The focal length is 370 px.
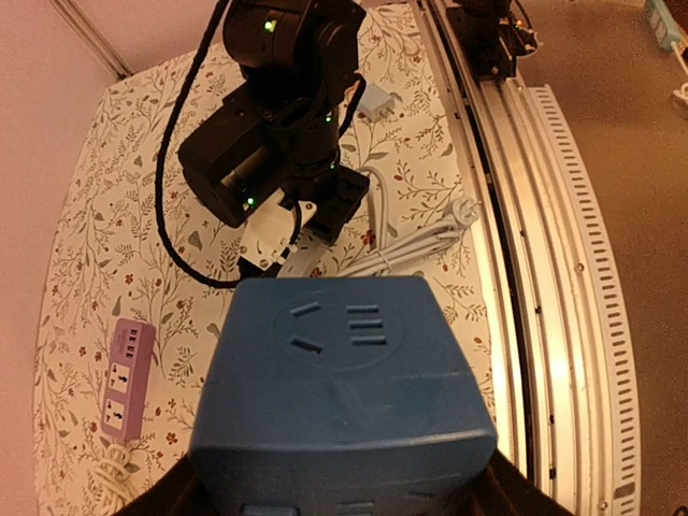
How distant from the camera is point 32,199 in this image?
50.1 centimetres

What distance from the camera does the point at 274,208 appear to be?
315 mm

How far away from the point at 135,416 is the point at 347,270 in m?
0.33

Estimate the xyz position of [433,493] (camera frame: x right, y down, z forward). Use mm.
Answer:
(20, 52, 66)

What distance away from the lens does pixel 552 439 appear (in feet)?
1.02

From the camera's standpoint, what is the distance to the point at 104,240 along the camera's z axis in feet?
1.69

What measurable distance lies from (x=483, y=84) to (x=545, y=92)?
0.317 ft

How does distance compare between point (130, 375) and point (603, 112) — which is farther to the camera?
point (603, 112)

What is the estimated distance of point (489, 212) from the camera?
41.2 centimetres

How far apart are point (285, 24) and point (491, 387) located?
365 millimetres

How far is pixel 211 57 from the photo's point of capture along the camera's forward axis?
0.62m

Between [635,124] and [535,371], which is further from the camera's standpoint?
[635,124]

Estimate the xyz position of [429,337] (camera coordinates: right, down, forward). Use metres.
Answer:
(0.021, 0.020, 0.083)

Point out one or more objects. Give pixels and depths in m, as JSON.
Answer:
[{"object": "block", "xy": [344, 399], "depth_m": 0.066}]

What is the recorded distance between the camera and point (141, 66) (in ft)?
2.40

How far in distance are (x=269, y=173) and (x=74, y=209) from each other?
0.56 metres

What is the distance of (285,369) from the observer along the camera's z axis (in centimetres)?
7.3

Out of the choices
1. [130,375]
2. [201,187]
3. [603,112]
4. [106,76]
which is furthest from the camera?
[106,76]
